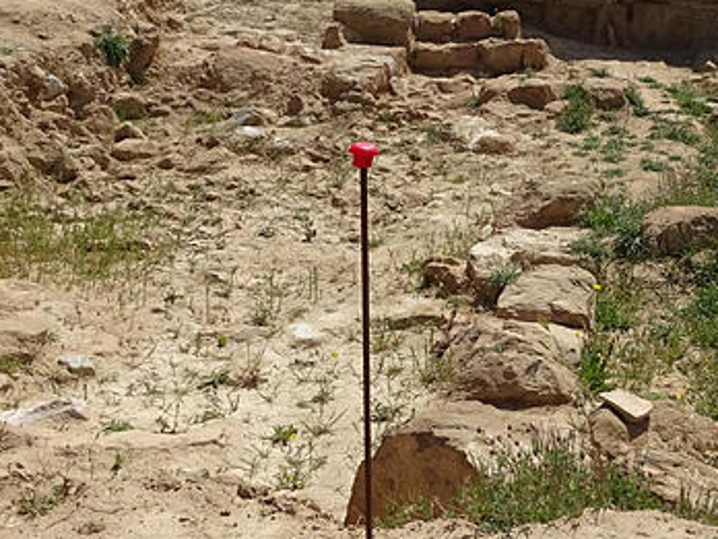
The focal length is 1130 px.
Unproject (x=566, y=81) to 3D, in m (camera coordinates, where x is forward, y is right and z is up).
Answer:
(11.04, 2.07, 1.87)

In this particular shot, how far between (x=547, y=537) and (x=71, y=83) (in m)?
6.89

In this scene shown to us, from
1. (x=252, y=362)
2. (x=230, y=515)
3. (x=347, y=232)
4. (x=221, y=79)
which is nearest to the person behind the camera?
(x=230, y=515)

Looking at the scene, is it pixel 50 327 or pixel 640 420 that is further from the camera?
pixel 50 327

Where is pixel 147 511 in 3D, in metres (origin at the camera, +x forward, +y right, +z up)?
(4.98, -0.88, -1.00)

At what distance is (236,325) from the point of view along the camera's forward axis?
7251 mm

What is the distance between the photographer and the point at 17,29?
10.0 metres

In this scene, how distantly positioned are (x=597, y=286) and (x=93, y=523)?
3429mm

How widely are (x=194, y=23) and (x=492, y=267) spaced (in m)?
5.56

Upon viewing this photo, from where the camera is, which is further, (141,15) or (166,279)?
(141,15)

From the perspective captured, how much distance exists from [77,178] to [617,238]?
4448 millimetres

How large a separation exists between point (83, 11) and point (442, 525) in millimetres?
7495

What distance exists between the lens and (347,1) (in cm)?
1177

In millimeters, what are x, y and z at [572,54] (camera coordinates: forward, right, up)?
(11993, 2316, 2326)

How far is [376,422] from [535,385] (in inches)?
38.4

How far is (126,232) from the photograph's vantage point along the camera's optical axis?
28.0 feet

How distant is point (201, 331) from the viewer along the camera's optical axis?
7171 mm

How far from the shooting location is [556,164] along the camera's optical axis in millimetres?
9374

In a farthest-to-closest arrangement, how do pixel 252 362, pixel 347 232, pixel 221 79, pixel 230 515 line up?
pixel 221 79
pixel 347 232
pixel 252 362
pixel 230 515

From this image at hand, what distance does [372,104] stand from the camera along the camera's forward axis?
10.4 metres

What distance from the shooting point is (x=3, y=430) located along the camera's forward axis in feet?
18.9

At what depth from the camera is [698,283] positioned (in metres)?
7.04

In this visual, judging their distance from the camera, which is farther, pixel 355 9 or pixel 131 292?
pixel 355 9
